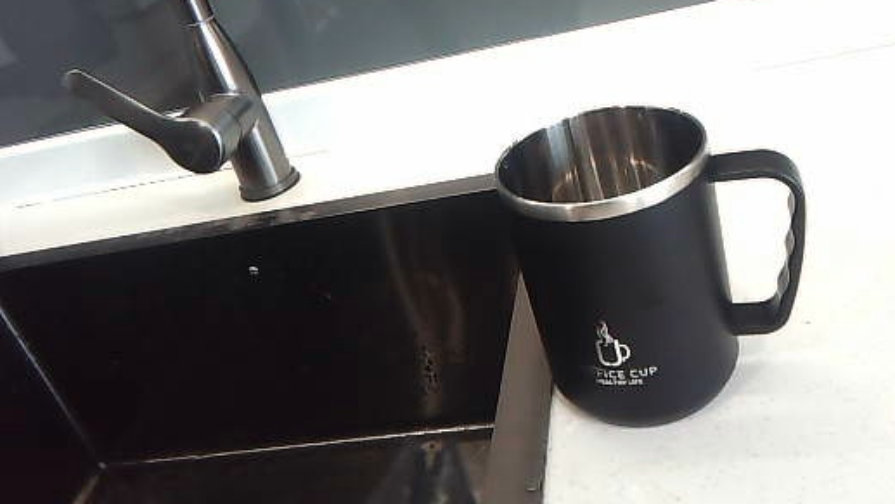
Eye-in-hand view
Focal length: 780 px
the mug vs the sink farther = sink
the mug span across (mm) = 108
